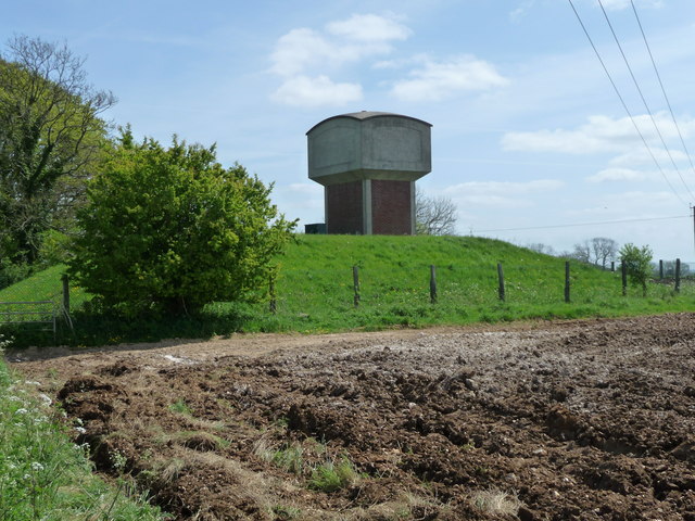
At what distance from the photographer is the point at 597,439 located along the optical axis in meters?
5.96

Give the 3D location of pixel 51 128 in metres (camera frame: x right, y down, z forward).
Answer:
(-15.14, -6.75, 33.97)

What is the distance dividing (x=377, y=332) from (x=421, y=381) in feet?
27.4

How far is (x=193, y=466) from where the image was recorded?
18.1ft

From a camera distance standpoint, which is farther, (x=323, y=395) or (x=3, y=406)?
(x=323, y=395)

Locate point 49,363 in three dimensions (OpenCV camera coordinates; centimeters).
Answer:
(-568, 196, 1266)

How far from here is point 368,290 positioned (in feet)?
77.4

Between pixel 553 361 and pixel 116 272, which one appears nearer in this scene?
pixel 553 361

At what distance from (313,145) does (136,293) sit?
27651mm

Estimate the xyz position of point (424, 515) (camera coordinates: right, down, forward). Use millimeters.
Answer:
(540, 1796, 4684)

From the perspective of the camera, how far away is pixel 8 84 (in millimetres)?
33094

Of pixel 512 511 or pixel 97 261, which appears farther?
pixel 97 261

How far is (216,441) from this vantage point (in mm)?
6375

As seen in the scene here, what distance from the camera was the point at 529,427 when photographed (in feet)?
21.5

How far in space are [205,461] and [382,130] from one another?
35.3 m

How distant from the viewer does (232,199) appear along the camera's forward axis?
1647 cm

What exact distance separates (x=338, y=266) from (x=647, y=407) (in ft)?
66.3

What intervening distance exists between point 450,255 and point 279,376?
2198cm

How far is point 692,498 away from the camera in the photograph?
15.3 feet

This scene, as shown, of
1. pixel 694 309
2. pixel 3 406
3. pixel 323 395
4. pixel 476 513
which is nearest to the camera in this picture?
pixel 476 513

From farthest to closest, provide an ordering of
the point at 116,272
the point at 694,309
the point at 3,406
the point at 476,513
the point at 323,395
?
the point at 694,309, the point at 116,272, the point at 323,395, the point at 3,406, the point at 476,513

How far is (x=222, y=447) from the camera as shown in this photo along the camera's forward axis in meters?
6.29

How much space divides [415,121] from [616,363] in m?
33.3
